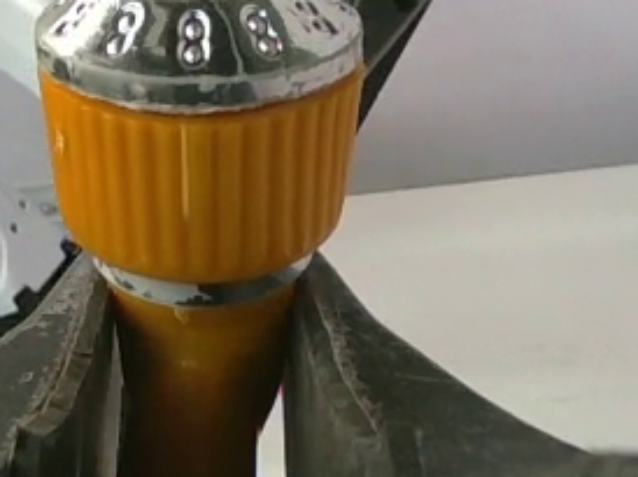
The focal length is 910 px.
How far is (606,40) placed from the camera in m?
0.81

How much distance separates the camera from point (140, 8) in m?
0.09

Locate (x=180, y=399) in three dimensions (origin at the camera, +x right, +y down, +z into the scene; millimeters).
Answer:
(-17, 19, 112)

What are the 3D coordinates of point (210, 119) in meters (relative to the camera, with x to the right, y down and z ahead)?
(-0.011, -0.012, 0.090)

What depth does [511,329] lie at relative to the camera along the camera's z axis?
677mm

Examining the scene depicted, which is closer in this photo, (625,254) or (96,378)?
(96,378)

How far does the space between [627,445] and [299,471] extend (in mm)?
517

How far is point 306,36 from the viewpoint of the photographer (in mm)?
94

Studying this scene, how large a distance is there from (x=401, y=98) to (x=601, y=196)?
19.3 cm

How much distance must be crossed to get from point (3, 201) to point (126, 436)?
1.424 feet

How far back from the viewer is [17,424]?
7.8 centimetres

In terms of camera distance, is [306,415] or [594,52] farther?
[594,52]

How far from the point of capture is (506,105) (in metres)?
0.85

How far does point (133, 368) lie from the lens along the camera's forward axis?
4.46 inches

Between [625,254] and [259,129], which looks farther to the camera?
[625,254]

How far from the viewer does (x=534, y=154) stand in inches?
34.83

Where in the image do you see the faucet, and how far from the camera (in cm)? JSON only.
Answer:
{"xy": [199, 157], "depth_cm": 9.2}
